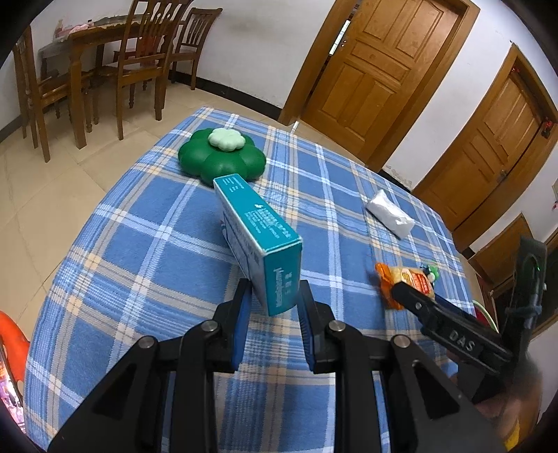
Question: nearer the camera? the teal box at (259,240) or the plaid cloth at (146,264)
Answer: teal box

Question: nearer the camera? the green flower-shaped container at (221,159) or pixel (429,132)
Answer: green flower-shaped container at (221,159)

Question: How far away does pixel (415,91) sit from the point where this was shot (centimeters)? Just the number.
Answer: 117.6

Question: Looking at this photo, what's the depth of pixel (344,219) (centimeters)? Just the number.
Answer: 24.9

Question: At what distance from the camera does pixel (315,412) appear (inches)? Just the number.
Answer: 4.3

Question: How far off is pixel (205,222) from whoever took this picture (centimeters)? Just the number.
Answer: 17.7

